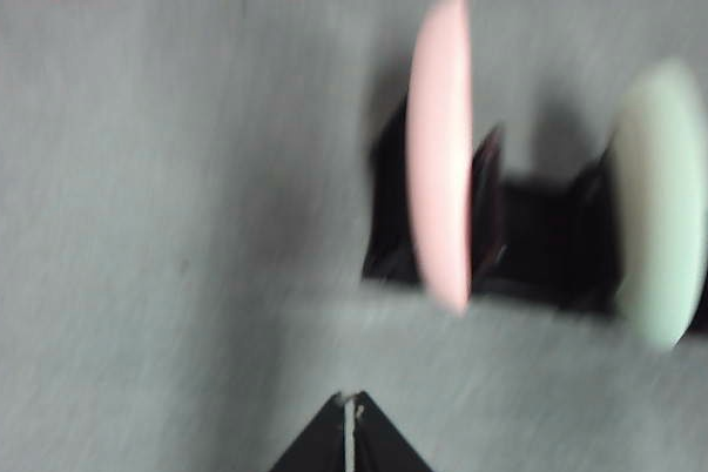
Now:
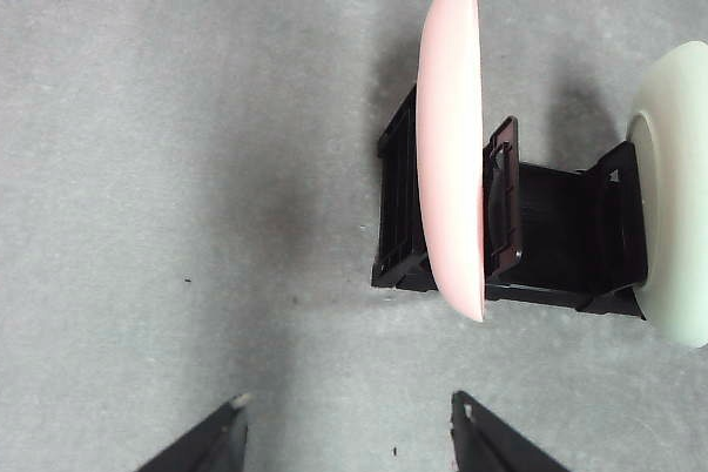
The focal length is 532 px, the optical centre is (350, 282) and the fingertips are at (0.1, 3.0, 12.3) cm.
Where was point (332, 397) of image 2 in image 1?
[322, 381]
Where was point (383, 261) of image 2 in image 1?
[373, 255]
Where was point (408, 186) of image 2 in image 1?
[397, 187]
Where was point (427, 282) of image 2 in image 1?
[416, 276]
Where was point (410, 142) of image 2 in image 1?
[401, 144]
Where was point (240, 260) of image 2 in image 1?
[236, 250]
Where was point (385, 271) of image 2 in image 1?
[375, 265]
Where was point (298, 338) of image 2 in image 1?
[290, 324]
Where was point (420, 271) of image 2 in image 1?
[409, 267]
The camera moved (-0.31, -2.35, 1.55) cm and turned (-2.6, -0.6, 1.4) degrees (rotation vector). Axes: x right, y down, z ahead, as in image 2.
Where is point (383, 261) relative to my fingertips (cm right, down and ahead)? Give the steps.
In image 1: (373, 255)
Lens distortion: small
With the camera's turn undone = (373, 255) rotated by (2.6, 0.6, -1.4) degrees = (378, 230)
Shift in y = 230 - 261 = -31 px
Pixels from centre = 230 - 282 = -52 px
Depth = (focal length · move down - pixels from centre · move ahead) / shift = (532 · (-2.35) - (-52) · 1.55) / (-31) = (-1250.2 - (-80.6)) / (-31) = -1169.6 / (-31) = 37.7 cm
Right of the camera = (x - centre x) · depth / focal length = (383 - 350) · 37.7 / 532 = 2.3 cm
Down from the camera = (y - centre y) · depth / focal length = (261 - 282) · 37.7 / 532 = -1.5 cm
From the fingertips = (right, down, depth) - fingertips = (2.3, -1.5, 37.7) - (0.1, 3.0, 12.3) = (2.2, -4.5, 25.4) cm
Between the fingers? no
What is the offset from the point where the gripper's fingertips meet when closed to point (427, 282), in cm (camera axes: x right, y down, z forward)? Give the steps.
In image 1: (416, 276)
Lens distortion: small
With the camera's turn undone = (416, 276) rotated by (2.6, 0.6, -1.4) degrees = (421, 250)
Shift in y = 250 - 282 = -32 px
Pixels from centre = 250 - 282 = -32 px
Depth = (focal length · move down - pixels from centre · move ahead) / shift = (532 · (-2.35) - (-32) · 1.55) / (-32) = (-1250.2 - (-49.6)) / (-32) = -1200.6 / (-32) = 37.5 cm
Right of the camera = (x - centre x) · depth / focal length = (427 - 350) · 37.5 / 532 = 5.4 cm
Down from the camera = (y - centre y) · depth / focal length = (282 - 282) · 37.5 / 532 = 0.0 cm
From the fingertips = (right, down, depth) - fingertips = (5.4, 0.0, 37.5) - (0.1, 3.0, 12.3) = (5.3, -3.0, 25.2) cm
Between the fingers? no
